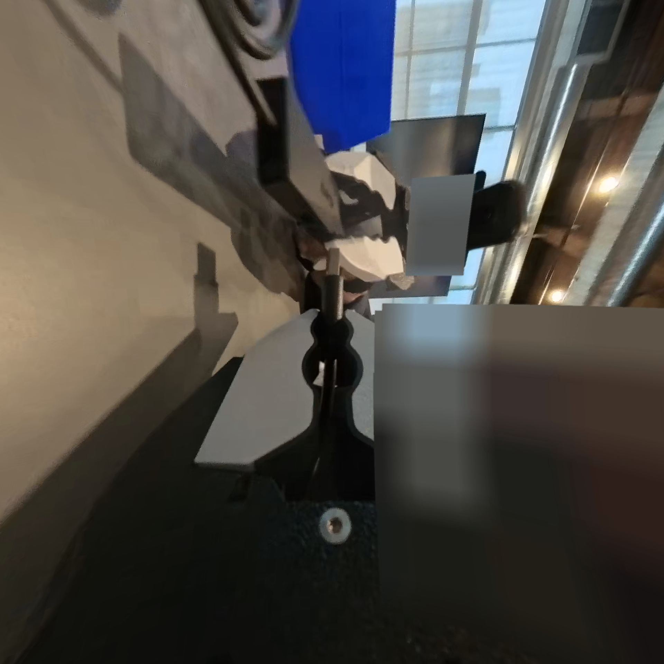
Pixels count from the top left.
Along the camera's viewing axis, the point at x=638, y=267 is two thousand thirty-seven millimetres out.
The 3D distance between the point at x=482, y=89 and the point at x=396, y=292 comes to two thousand five hundred fifty-two millimetres.
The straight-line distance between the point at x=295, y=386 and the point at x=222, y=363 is forty-nine millimetres.
